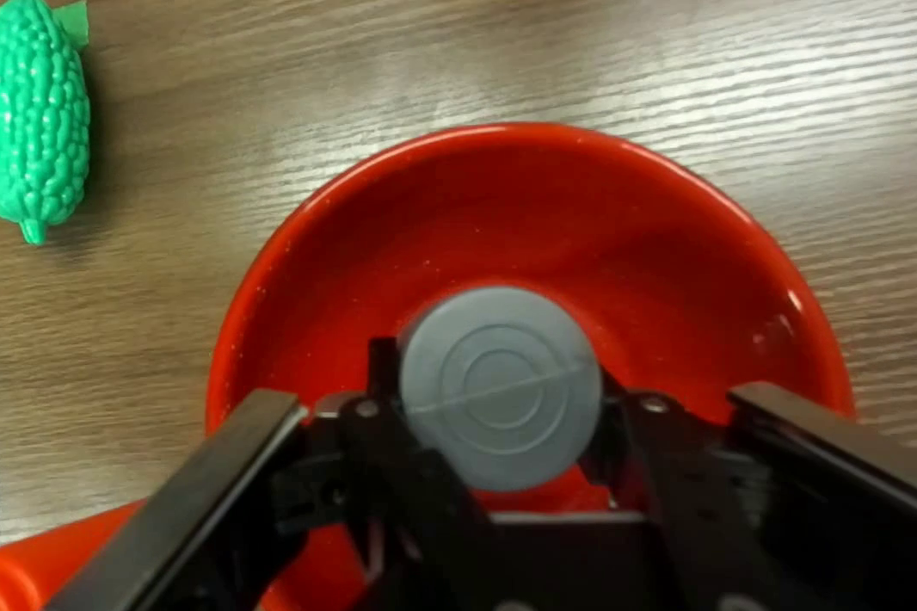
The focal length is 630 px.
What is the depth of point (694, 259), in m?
0.167
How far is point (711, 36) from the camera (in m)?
0.208
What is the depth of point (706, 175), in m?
0.204
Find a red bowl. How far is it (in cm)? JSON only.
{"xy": [541, 207], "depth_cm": 18.4}
